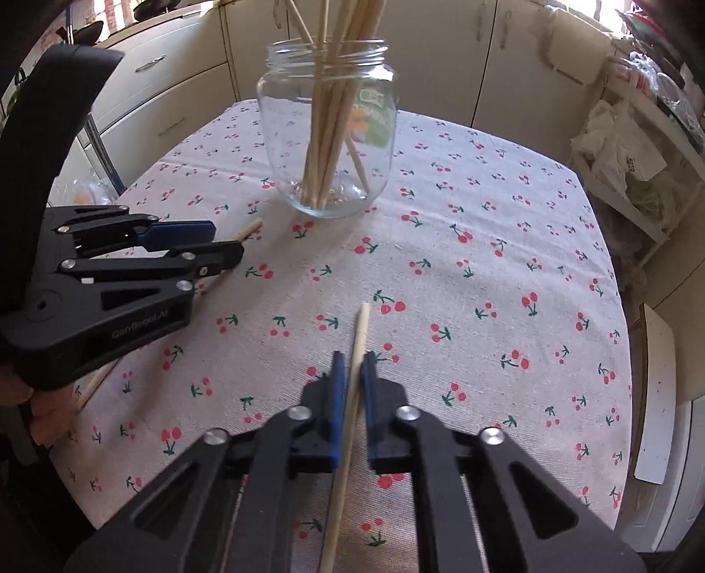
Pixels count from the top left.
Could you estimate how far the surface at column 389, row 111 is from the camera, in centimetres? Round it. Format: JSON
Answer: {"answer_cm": 13}
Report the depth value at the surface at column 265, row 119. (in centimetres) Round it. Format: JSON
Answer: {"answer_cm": 13}
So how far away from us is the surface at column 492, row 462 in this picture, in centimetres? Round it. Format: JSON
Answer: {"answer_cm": 5}
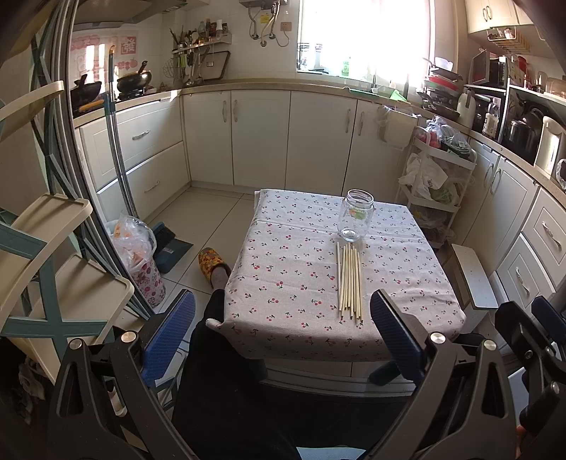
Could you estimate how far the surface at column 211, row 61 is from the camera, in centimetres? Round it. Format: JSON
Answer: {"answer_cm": 130}
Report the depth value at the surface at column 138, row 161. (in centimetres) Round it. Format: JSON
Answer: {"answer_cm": 99}
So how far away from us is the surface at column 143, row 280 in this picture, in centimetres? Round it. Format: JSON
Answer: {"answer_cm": 70}
